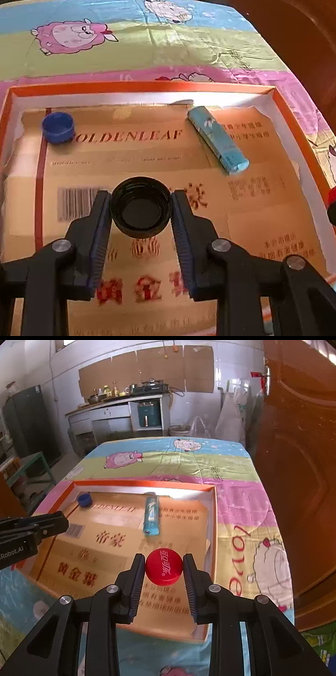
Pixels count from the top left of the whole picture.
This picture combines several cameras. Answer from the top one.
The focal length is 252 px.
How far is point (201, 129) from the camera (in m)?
0.245
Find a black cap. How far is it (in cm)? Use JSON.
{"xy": [141, 207], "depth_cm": 11.6}
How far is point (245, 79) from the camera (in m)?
0.334
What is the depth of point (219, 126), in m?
0.244
